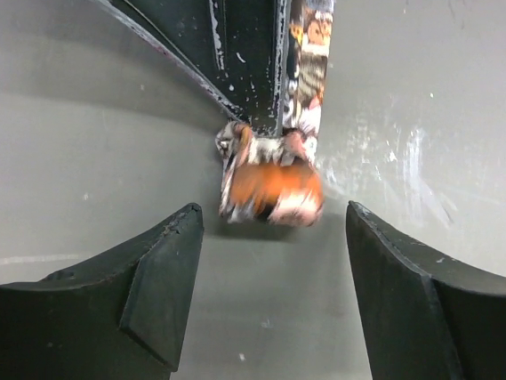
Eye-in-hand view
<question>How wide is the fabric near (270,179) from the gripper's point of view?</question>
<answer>Around 0.038 m</answer>
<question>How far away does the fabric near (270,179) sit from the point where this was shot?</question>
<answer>Around 0.135 m</answer>
